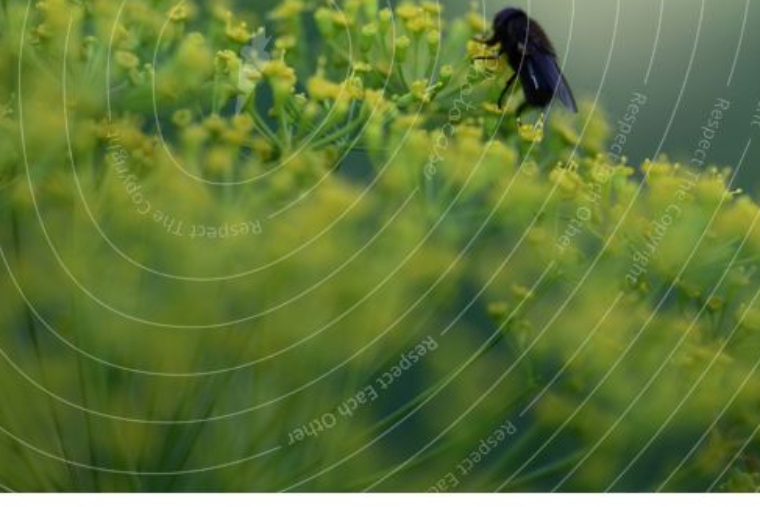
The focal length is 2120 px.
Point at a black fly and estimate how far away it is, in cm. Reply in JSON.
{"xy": [528, 61], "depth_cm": 18.8}
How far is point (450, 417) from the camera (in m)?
0.189
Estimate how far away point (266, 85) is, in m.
0.183
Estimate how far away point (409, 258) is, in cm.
17.7
